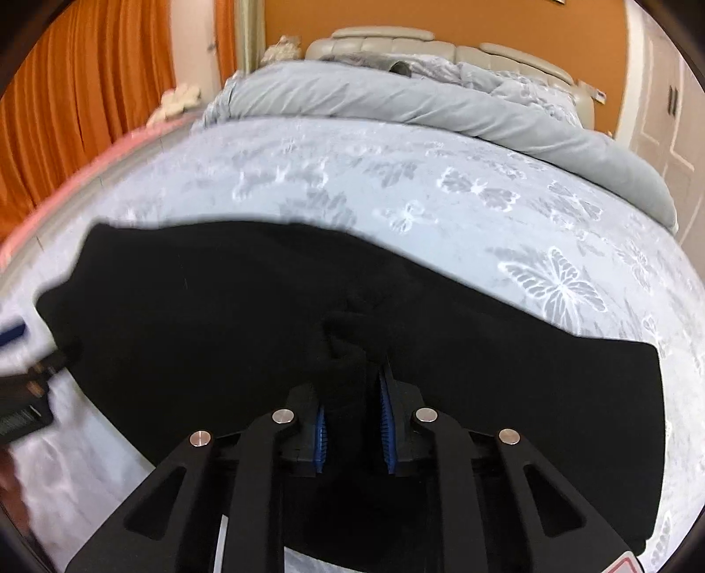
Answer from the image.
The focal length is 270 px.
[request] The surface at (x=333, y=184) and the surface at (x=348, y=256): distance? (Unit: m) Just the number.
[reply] 0.190
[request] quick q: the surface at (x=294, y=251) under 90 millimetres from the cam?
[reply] no
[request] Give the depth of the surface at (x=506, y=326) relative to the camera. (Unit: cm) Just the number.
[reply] 15.6
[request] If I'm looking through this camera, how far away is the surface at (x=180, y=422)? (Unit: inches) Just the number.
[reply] 4.6
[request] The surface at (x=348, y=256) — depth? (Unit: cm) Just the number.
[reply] 19.7
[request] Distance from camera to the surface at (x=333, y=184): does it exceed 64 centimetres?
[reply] no
